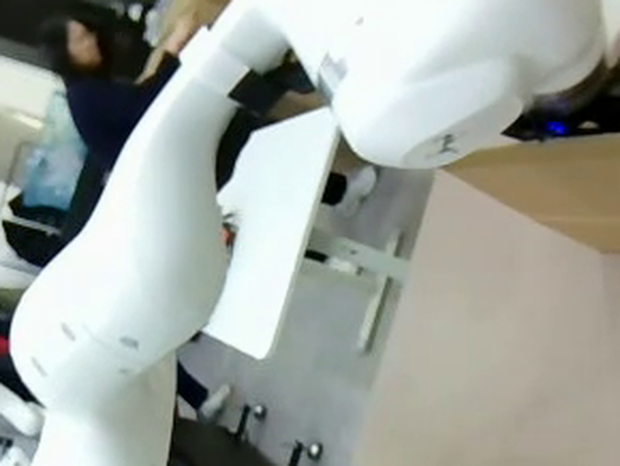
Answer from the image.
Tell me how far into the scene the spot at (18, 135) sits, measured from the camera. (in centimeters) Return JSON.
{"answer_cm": 568.3}

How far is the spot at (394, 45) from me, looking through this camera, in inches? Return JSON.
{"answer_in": 15.7}

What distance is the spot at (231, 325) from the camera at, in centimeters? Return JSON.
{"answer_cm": 190.0}

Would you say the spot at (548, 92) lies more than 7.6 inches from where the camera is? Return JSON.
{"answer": true}

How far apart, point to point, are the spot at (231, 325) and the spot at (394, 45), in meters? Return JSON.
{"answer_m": 1.553}

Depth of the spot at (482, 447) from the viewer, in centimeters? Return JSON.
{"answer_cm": 81.4}

